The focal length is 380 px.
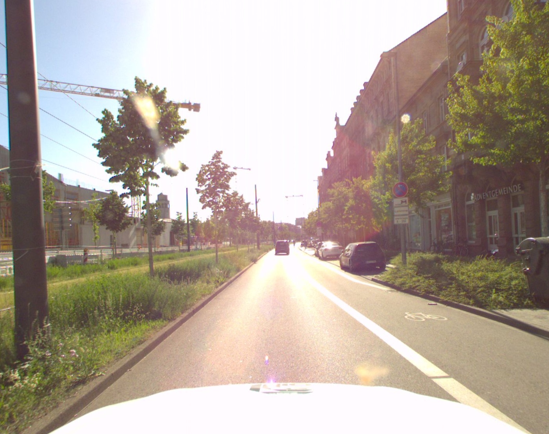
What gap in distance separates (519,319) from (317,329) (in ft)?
11.7

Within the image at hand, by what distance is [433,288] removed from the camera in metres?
9.89

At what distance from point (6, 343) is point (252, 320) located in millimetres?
4118

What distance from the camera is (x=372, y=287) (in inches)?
495

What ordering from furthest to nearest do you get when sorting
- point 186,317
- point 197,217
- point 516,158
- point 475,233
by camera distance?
point 197,217 > point 475,233 > point 516,158 > point 186,317

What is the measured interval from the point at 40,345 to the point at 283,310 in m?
5.05

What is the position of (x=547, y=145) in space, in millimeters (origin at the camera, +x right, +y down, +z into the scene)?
(6529, -1661, 9119)

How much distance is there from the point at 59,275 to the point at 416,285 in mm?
17805

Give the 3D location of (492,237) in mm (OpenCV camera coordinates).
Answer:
(12045, 1143, 20832)

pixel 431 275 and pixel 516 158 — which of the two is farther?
pixel 431 275

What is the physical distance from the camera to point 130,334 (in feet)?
19.7

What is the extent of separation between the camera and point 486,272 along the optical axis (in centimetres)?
902

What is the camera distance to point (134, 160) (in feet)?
30.3

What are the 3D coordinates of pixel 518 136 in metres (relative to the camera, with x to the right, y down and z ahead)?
(5.99, -1.92, 9.39)

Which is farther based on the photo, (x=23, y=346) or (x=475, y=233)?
(x=475, y=233)

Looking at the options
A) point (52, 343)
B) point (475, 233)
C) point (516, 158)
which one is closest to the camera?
point (52, 343)

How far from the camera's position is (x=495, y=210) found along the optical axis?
20.2 metres

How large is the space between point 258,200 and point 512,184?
38.8 m

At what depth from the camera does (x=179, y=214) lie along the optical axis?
49.7 meters

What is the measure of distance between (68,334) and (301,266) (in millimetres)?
19765

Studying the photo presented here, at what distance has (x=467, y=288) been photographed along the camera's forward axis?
8.92 meters

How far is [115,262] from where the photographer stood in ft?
85.4
